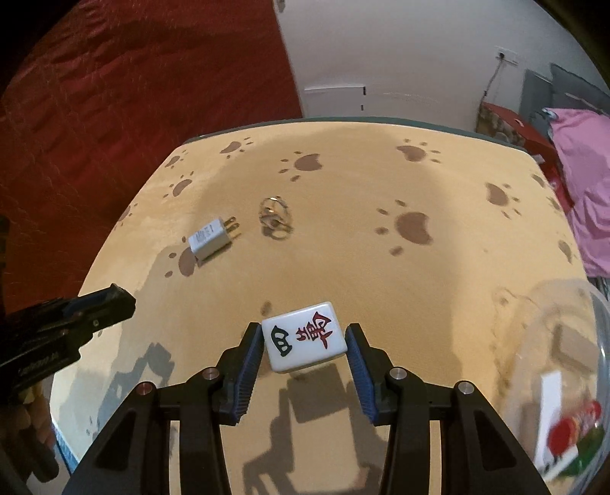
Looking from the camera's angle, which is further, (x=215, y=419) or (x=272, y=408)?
(x=272, y=408)

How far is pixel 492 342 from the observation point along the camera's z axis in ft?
0.472

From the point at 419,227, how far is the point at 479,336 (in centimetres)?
12.0

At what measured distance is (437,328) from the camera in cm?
16.4

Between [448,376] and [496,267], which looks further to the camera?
[496,267]

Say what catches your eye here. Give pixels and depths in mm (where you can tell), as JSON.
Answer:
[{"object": "mahjong tile", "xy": [304, 336], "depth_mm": 113}, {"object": "mat", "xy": [381, 266], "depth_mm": 201}, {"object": "clear tub", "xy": [564, 342]}]

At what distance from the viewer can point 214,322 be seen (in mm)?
205

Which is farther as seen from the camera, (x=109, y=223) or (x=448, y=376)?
(x=109, y=223)

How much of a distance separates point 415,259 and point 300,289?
0.352 feet

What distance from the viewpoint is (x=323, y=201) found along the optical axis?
0.253m

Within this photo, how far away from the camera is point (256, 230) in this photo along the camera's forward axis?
0.823 feet

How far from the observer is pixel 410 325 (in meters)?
0.170

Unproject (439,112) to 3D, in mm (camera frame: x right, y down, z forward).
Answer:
(849, -1006, 1079)

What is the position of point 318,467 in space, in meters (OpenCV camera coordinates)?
(0.009, 0.147, 0.127)

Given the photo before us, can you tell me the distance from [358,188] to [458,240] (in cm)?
12.4

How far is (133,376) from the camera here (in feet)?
0.617

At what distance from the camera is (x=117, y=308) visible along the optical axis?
13.1 centimetres

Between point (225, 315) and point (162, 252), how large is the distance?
5.81 inches
